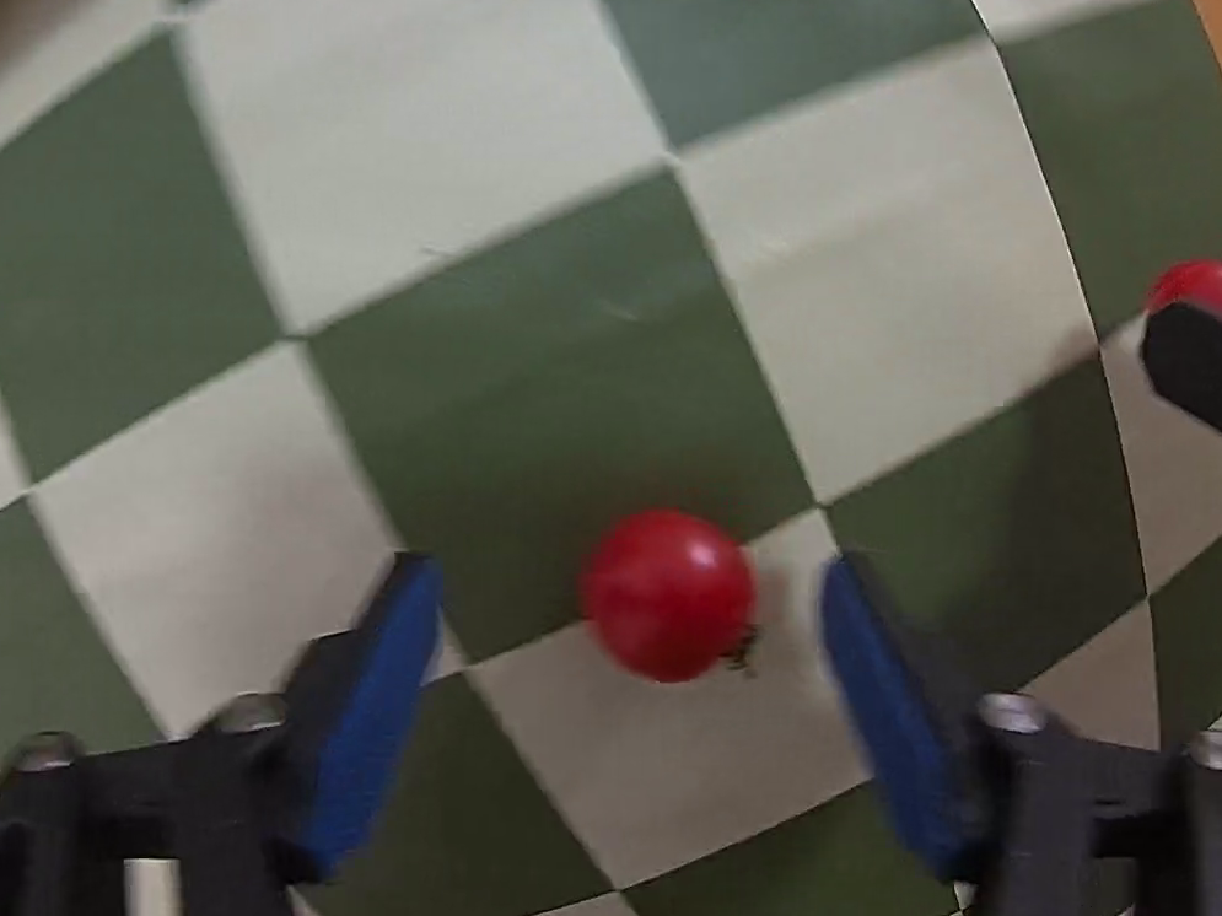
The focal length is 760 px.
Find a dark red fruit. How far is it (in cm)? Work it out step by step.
Location: (665, 593)
Edge pixels: (595, 634), (742, 551)
Apparent span = sqrt((742 - 595)**2 + (634 - 551)**2) = 169 px
True span ~ 3.1 cm
Depth = focal length * true span / apparent span = 760 * 3.1 / 169 = 13.9 cm
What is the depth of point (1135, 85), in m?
0.150
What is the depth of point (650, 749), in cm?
15.5
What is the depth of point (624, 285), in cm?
14.3
